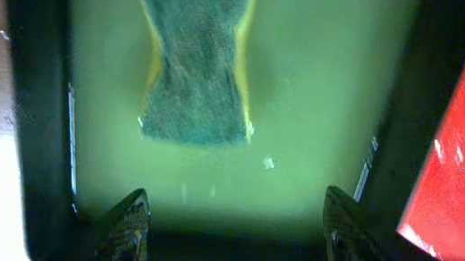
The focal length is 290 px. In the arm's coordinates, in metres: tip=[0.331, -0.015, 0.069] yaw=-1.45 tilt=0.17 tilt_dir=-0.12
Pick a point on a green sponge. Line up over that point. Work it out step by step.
Green sponge: pixel (199, 38)
Spot straight below the gripper: (232, 139)
Error right in the image ~ -0.015 m
Error up in the image ~ 0.048 m
Image right, in the arm's axes = (cos(yaw), sin(yaw)) = (cos(-1.45), sin(-1.45)) = (0.121, -0.993)
Image up, in the arm's axes = (-sin(yaw), cos(yaw)) = (0.993, 0.121)
Move = error right * image right + error up * image up = -0.015 * (0.121, -0.993) + 0.048 * (0.993, 0.121) = (0.046, 0.021) m
Goal = tip + move = (0.331, -0.015) + (0.046, 0.021) = (0.377, 0.006) m
Distance to move = sqrt(0.046**2 + 0.021**2) = 0.051 m
Lined up before the move (within 0.02 m)? 0.051 >= 0.02, so no
